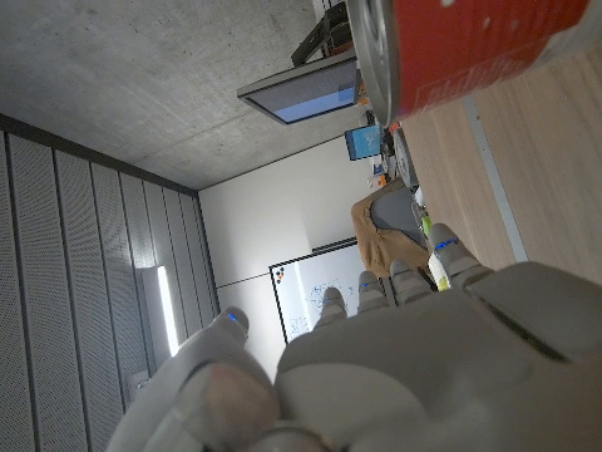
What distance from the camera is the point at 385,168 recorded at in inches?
81.74

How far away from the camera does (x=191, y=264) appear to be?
7.515ft

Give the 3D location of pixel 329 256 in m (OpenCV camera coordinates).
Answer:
(0.201, 0.209, 2.020)

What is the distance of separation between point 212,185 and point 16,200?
4.969 ft

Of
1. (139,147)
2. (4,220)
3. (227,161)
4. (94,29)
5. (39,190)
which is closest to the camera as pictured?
(94,29)

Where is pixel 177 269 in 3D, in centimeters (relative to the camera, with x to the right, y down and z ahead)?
(-96.1, 31.1, 211.3)

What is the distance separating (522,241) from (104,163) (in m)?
2.121

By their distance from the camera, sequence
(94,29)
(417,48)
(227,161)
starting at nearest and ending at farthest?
(417,48) < (94,29) < (227,161)

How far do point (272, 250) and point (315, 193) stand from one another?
0.592 meters

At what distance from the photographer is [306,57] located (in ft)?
3.356

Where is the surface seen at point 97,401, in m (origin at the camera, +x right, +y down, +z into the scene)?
(-0.998, 0.787, 1.293)

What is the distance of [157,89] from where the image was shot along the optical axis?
4.592 feet

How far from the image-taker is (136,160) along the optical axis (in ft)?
6.273

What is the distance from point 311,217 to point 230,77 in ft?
4.100

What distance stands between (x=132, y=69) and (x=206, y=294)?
1629 mm

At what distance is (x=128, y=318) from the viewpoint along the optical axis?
5.241ft

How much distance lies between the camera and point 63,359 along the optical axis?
3.980 ft

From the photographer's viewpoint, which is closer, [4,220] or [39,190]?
[4,220]

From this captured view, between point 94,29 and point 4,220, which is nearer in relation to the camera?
point 94,29

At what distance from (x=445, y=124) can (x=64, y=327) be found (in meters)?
1.674

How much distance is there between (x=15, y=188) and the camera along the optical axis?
123.8cm

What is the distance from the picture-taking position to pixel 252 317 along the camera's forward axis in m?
2.399
